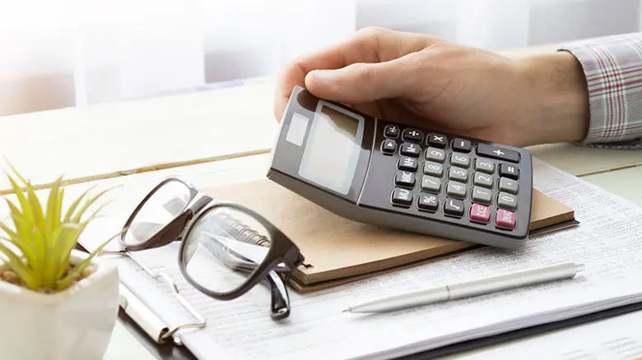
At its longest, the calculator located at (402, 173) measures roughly 6 inches.
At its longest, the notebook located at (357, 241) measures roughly 8 inches.
